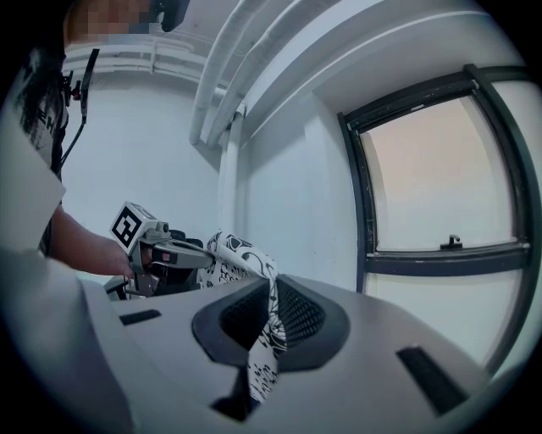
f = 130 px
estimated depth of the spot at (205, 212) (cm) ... 119
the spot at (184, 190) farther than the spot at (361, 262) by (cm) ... 54
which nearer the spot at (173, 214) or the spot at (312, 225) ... spot at (312, 225)
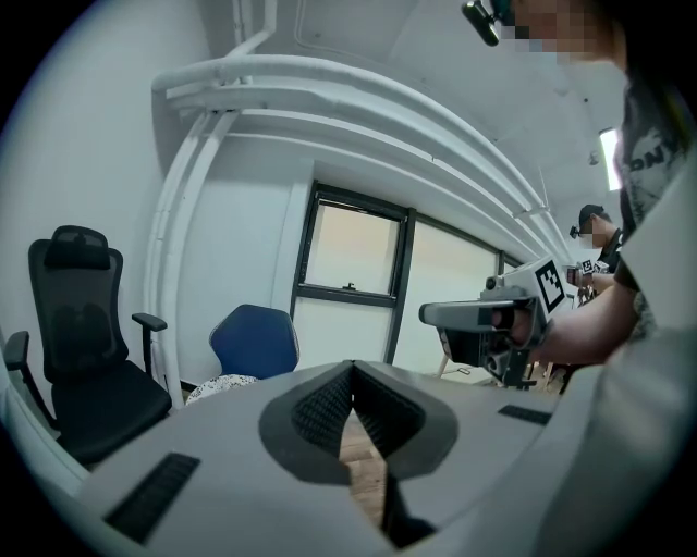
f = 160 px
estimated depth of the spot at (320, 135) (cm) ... 95
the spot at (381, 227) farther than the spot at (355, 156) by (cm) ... 42
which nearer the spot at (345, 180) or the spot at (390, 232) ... spot at (345, 180)
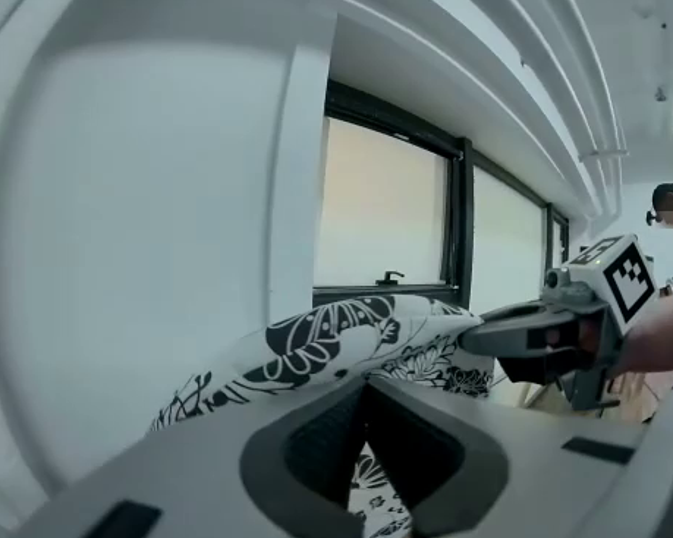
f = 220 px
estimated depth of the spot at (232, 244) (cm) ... 42
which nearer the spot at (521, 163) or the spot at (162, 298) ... spot at (162, 298)
